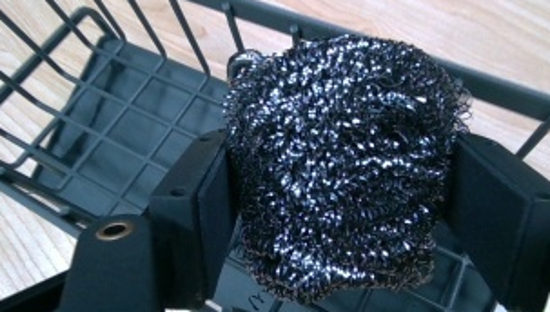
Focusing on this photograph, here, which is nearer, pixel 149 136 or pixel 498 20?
pixel 149 136

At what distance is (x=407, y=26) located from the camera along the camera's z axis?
24.5 cm

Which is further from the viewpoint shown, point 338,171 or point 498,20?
point 498,20

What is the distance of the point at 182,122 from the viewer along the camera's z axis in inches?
7.96

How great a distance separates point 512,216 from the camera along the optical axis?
66 millimetres

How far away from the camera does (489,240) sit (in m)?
0.074

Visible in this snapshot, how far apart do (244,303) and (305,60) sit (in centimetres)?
12.7

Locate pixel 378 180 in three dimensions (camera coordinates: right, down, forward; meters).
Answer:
(0.021, 0.005, 0.078)

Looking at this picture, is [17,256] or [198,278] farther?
[17,256]

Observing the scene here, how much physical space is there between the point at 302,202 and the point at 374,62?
0.032 metres

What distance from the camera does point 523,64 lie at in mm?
220

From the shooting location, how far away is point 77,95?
20.6 cm

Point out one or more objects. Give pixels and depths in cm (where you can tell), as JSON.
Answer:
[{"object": "dark wire basket", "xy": [62, 120]}, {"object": "steel wool scourer", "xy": [343, 165], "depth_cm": 7.7}]

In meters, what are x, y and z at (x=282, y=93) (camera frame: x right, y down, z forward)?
(0.002, -0.013, 0.081)

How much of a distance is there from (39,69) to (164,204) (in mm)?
260

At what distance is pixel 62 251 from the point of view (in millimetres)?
217

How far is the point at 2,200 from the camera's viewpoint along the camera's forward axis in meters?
0.238

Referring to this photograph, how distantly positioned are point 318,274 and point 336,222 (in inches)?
0.43
